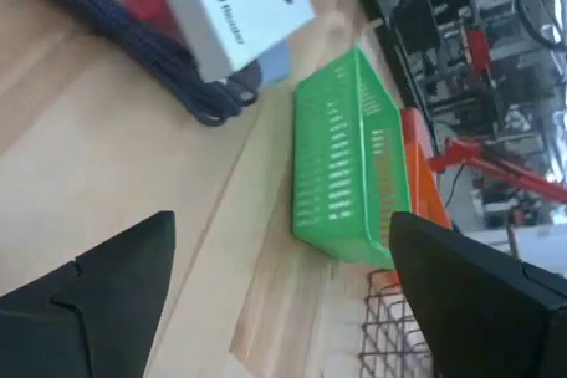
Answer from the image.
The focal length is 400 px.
Give the lateral move that would center the gripper on the green basket located at (351, 174).
a) left: 0.05 m b) right: 0.05 m
b

I need the approach-axis distance from the fingertips to the green basket located at (351, 174).
a) 0.04 m b) 0.27 m c) 0.14 m d) 0.07 m
c

